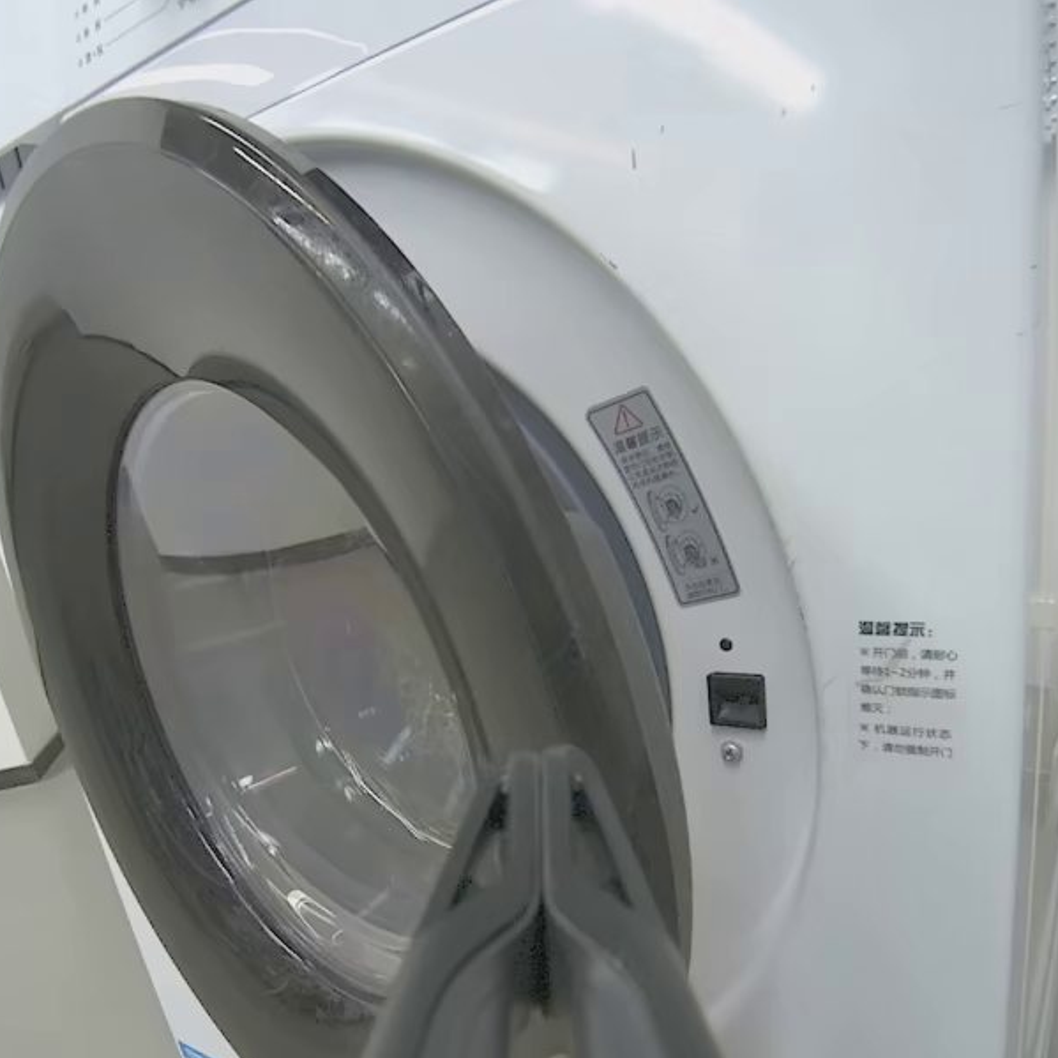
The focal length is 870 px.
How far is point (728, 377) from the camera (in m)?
0.277
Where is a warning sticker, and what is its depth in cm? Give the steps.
Position in the image: (627, 419)
Opposite edges: (617, 400), (715, 598)
Size in the image = sqrt((715 - 617)**2 + (598 - 400)**2) = 221 px
Real size ~ 8.0 cm
Distance = focal length * real size / size in the image = 870 * 8.0 / 221 = 31.5 cm
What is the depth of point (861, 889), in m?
0.308
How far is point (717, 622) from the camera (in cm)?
32.2
